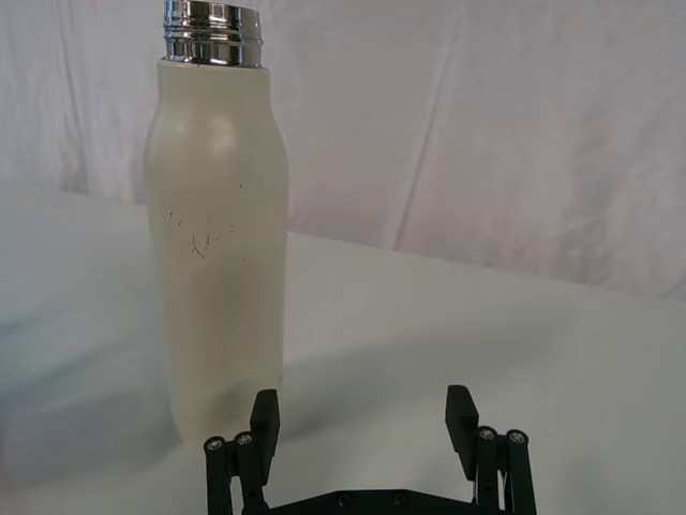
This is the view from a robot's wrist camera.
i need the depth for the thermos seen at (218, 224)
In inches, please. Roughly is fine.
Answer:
7
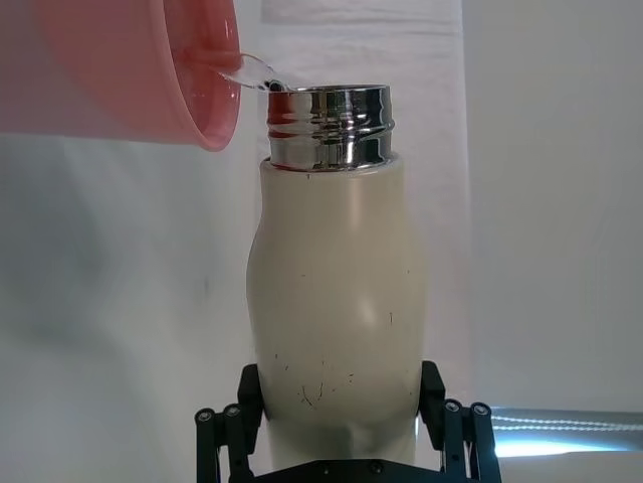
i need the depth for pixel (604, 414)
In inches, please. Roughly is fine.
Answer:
25
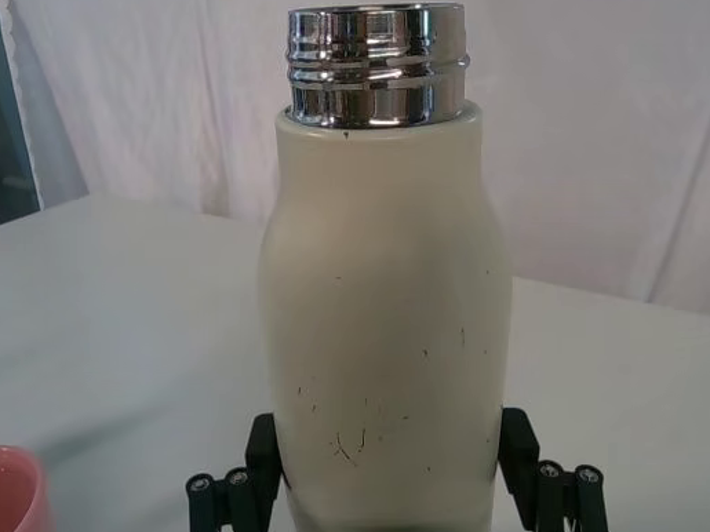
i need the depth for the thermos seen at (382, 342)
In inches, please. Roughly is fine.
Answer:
5
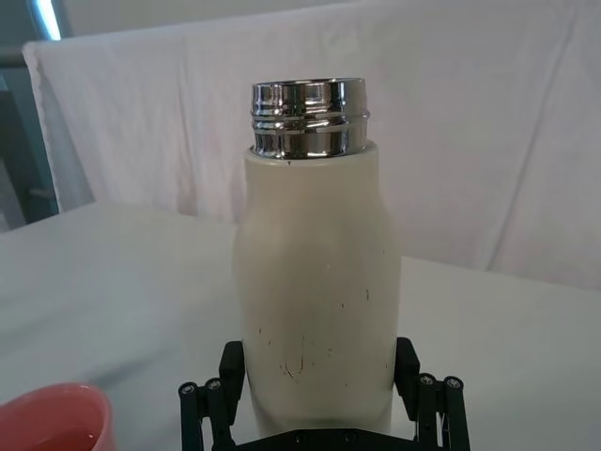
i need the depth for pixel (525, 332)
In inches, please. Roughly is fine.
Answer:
13
